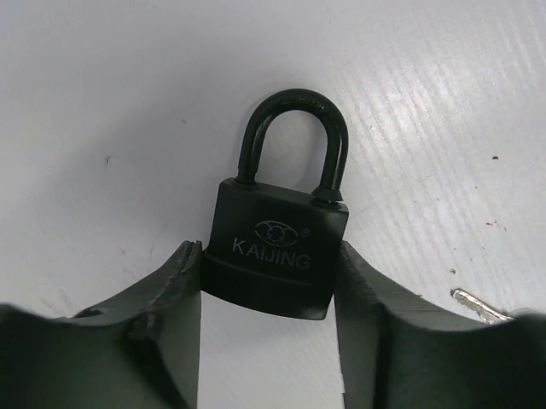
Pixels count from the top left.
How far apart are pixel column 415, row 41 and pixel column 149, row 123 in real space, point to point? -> 11.2 centimetres
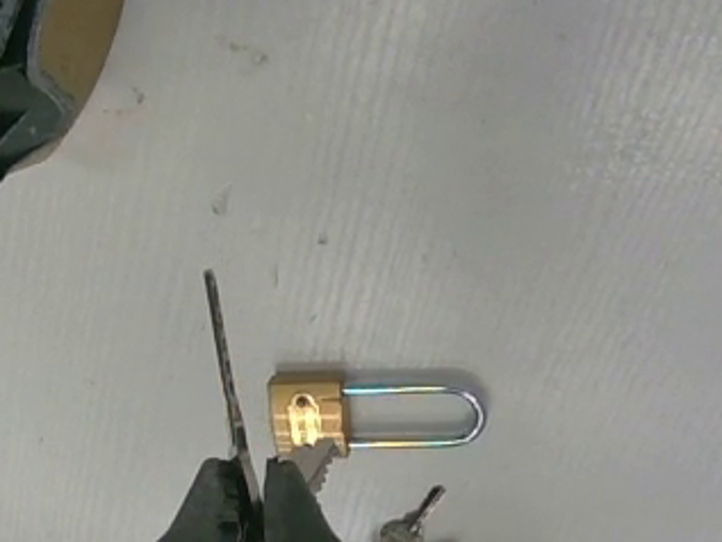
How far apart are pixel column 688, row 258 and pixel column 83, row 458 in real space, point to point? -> 22.9 centimetres
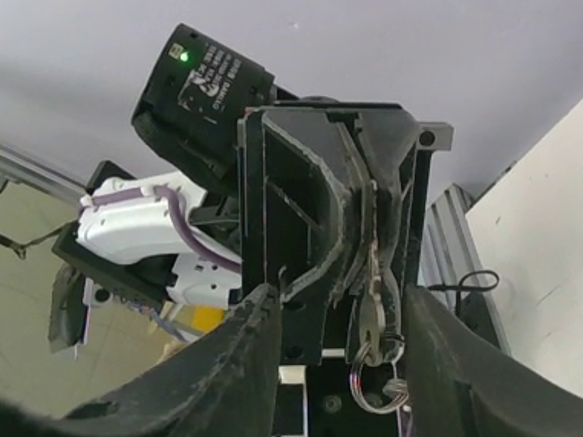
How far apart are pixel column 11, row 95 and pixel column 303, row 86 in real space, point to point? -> 36.5 centimetres
